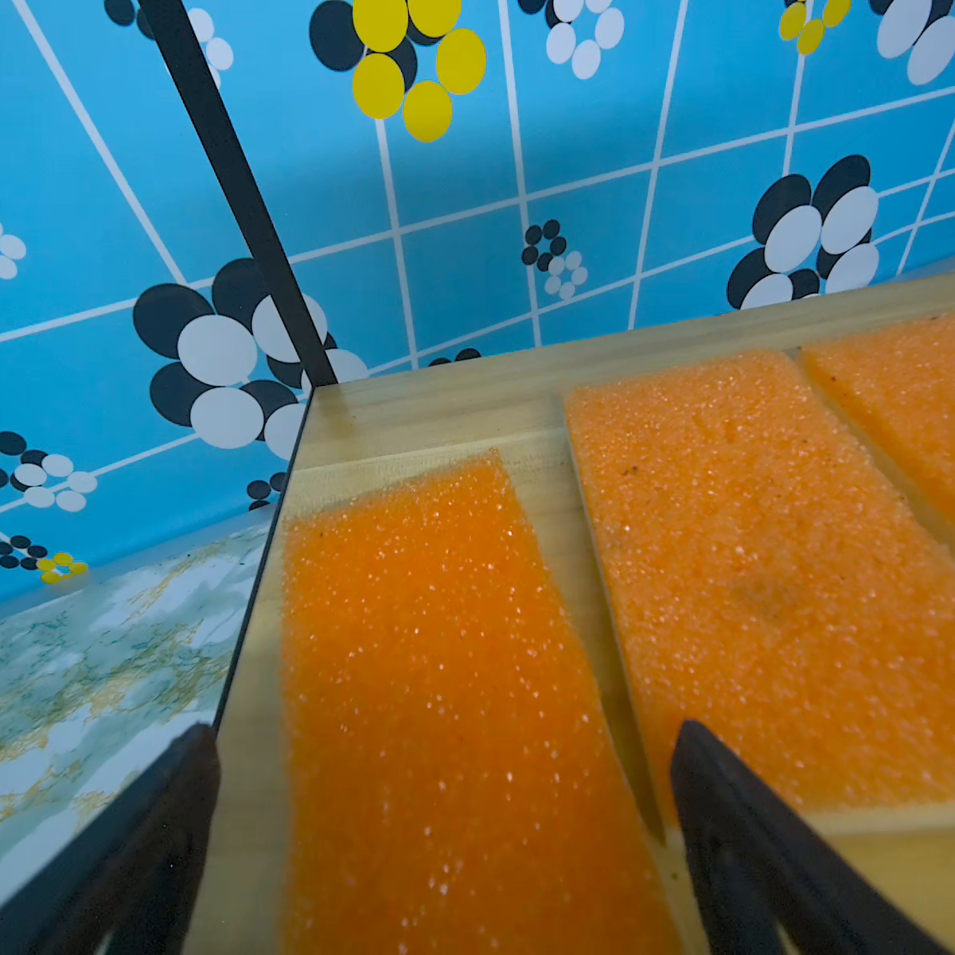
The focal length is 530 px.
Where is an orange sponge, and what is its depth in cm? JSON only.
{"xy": [469, 833], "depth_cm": 9.7}
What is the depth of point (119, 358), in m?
0.393
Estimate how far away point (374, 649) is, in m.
0.126
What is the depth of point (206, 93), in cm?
17.4
